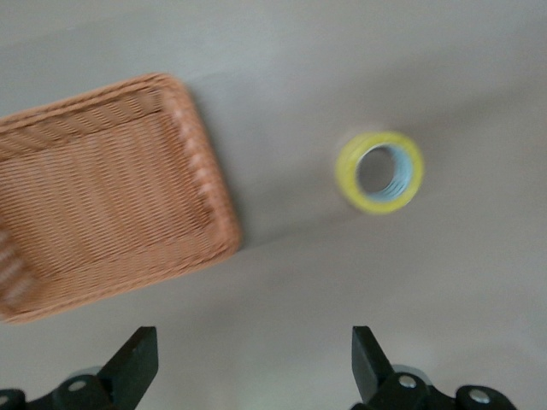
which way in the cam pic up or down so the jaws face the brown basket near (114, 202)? up
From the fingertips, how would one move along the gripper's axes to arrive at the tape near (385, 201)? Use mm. right by 160mm, then up by 47mm, then forward by 299mm
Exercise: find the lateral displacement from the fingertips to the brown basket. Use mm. left by 214mm
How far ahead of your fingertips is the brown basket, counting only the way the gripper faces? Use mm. 299mm
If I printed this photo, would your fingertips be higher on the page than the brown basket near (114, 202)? no
